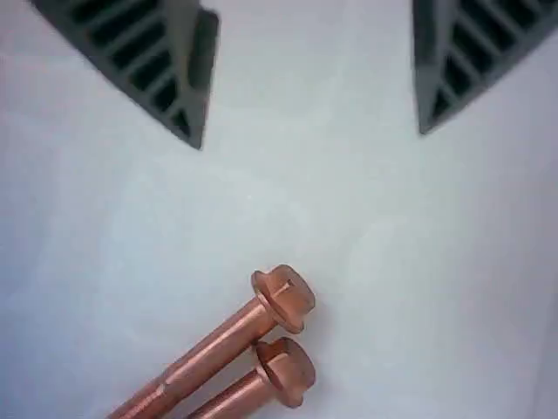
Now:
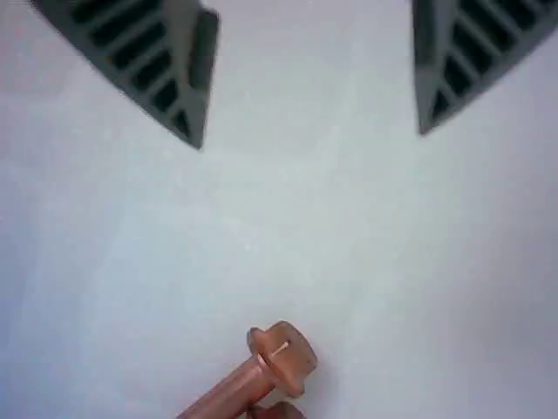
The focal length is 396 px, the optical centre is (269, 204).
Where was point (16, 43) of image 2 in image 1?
[37, 79]
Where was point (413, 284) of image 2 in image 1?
[405, 303]
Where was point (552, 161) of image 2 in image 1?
[531, 187]
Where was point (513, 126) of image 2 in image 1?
[494, 155]
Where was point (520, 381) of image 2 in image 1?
[510, 397]
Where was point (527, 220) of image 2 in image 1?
[510, 242]
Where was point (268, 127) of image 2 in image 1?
[268, 156]
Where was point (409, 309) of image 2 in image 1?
[402, 327]
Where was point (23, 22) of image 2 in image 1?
[44, 61]
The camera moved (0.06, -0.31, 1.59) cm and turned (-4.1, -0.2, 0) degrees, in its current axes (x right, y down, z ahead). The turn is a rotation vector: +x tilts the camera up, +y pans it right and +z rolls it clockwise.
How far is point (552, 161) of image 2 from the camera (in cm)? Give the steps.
Same point in image 1: (531, 187)
Lens distortion: small
With the camera's turn undone = (531, 187) rotated by (4.1, 0.2, 0) degrees = (534, 158)
Parallax in x = 534 - 552 = -18 px
Pixels from centre = 534 - 269 = 265 px
Depth = (focal length * move right - pixels from centre * move ahead) / parallax = (396 * 0.06 - 265 * 1.59) / (-18) = (23.76 - 421.35) / (-18) = -397.59 / (-18) = 22.1 cm
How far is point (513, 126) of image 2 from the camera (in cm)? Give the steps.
Same point in image 1: (494, 155)
Lens distortion: small
With the camera's turn undone = (494, 155) rotated by (4.1, 0.2, 0) degrees = (498, 126)
Parallax in x = 498 - 513 = -15 px
Pixels from centre = 498 - 269 = 229 px
Depth = (focal length * move right - pixels from centre * move ahead) / parallax = (396 * 0.06 - 229 * 1.59) / (-15) = (23.76 - 364.11) / (-15) = -340.35 / (-15) = 22.7 cm
